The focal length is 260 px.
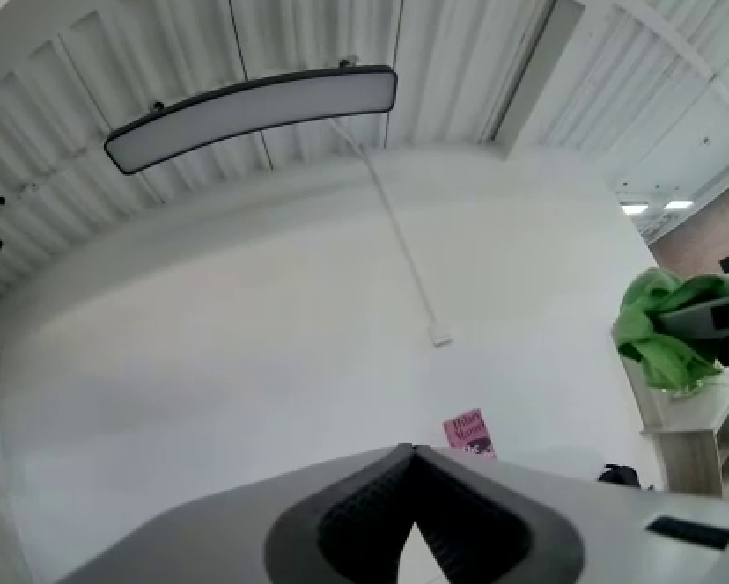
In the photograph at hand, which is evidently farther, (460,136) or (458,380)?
(460,136)

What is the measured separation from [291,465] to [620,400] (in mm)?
1654

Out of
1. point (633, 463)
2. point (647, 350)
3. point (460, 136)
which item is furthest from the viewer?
point (460, 136)

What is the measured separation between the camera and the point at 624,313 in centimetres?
17.0

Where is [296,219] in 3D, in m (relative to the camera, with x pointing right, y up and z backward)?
(-0.362, 0.387, -1.407)

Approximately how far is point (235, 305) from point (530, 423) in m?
1.442

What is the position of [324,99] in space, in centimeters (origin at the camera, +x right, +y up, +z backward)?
(-17.7, 75.8, -95.1)

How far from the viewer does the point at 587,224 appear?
1.460 meters

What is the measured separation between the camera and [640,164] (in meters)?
2.189

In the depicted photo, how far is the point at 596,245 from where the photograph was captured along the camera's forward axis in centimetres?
138.4

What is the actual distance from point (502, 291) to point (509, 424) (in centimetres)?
65.2

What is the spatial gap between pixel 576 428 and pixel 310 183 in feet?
6.299

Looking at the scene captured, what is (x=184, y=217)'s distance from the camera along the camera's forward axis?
1.438 m

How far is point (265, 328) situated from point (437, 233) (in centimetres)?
97.0

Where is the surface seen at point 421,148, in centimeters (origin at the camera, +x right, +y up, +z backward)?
(36.0, 98.5, -168.5)

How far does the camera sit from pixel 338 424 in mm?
974

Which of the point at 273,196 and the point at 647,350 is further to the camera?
the point at 273,196

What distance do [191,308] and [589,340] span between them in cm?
202.9

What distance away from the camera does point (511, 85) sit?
4.378ft

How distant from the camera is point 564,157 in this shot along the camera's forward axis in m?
1.794

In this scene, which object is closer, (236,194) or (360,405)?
(360,405)

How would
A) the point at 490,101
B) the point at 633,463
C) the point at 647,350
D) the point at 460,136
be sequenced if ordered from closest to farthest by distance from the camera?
the point at 647,350, the point at 633,463, the point at 490,101, the point at 460,136

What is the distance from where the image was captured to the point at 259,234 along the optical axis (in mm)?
1364
